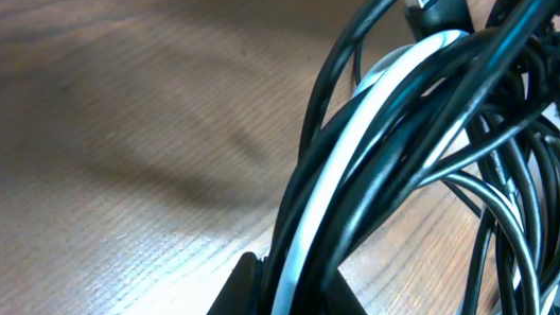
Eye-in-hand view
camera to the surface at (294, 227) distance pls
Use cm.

7.4 cm

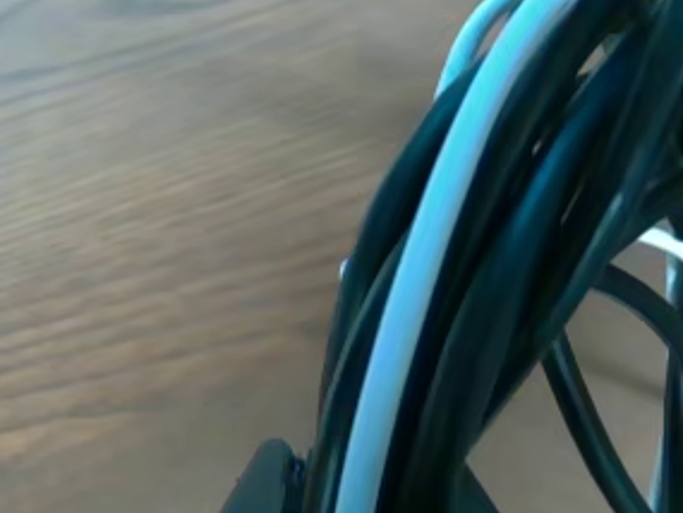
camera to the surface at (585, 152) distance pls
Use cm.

7.5 cm

